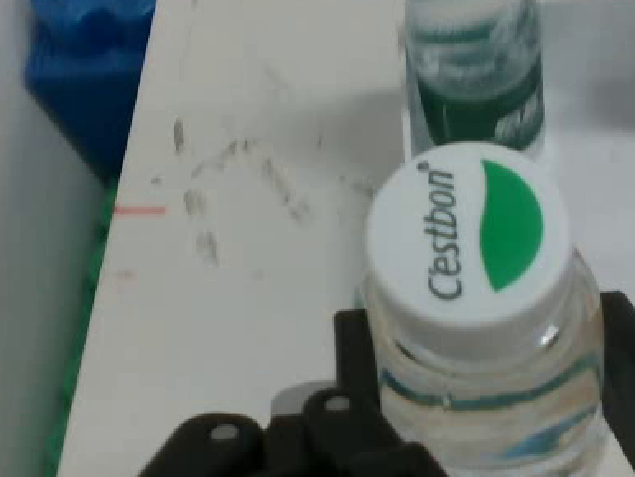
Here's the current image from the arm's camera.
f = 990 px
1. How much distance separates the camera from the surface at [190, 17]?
Close to 25.5 in.
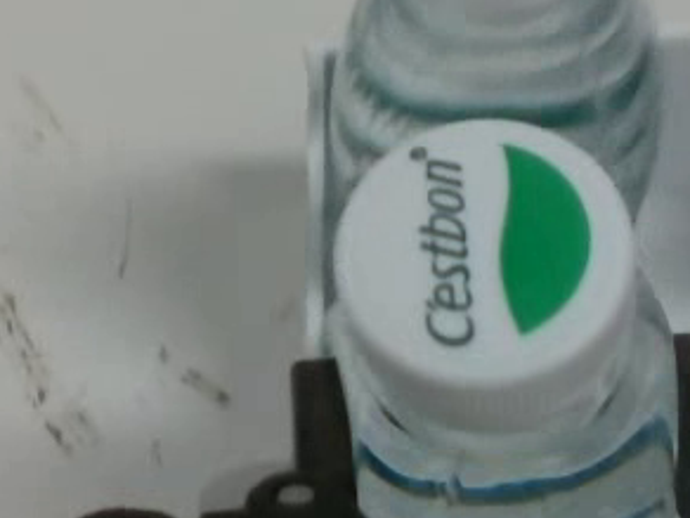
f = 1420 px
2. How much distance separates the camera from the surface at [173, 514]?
Close to 14.0 in.
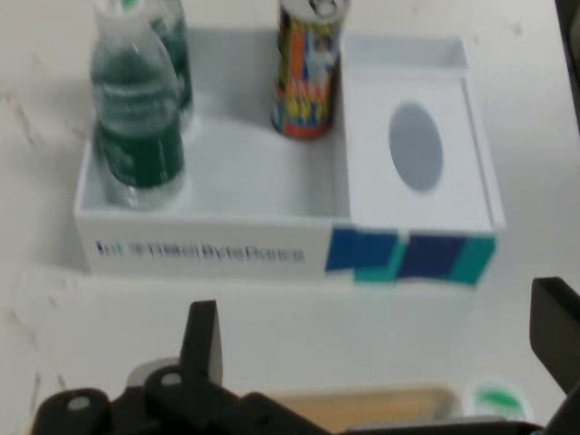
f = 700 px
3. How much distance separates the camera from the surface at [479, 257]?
Close to 20.5 in.
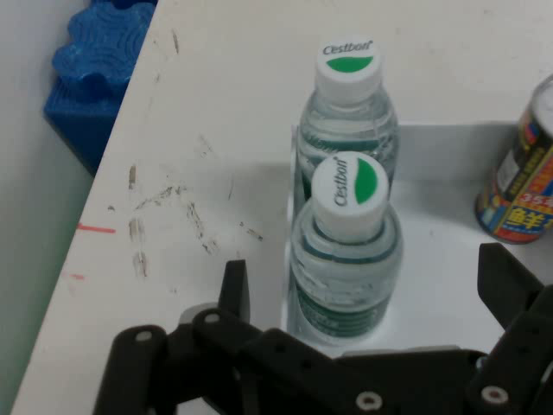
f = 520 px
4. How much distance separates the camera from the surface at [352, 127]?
Close to 10.6 in.
